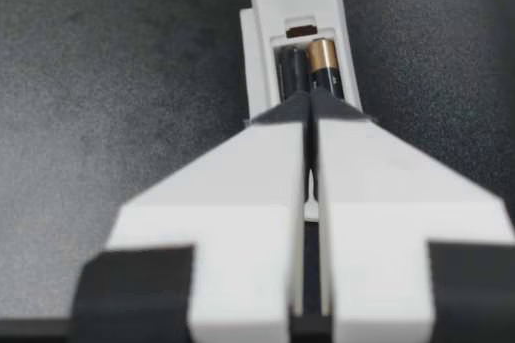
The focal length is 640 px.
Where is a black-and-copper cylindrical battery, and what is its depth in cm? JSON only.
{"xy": [323, 58], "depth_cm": 30.8}
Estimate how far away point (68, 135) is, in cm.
33.0
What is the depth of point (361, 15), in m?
0.344
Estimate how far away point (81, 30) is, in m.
0.354
